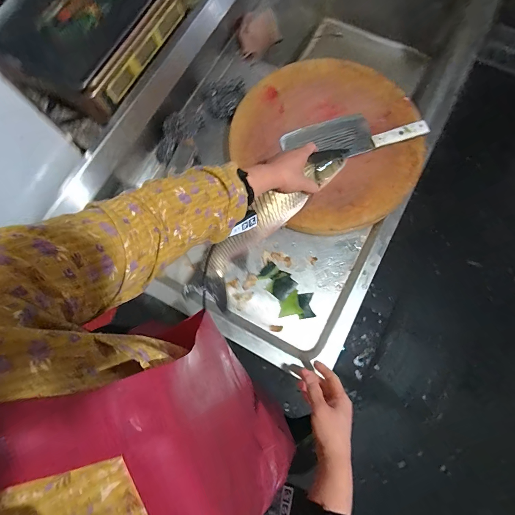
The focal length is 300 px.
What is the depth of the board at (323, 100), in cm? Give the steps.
Edge pixels: (228, 146), (426, 146)
Physical size ≈ 42.9 cm
Size in the image = 426 − 228 = 198 px
Depth = focal length × physical size ÷ size in the image = 300 × 42.9 ÷ 198 = 65.0 cm
